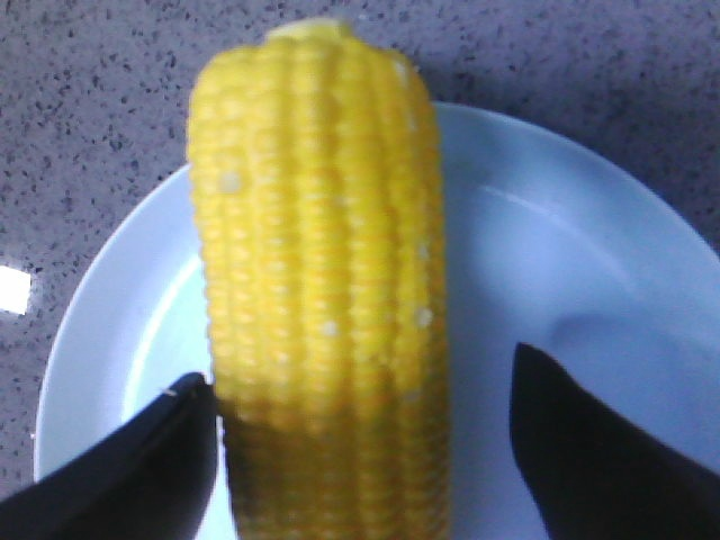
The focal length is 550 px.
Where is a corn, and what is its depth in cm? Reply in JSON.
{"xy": [313, 152], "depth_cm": 9.5}
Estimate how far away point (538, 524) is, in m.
0.140
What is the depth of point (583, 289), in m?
0.139
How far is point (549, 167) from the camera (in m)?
0.131
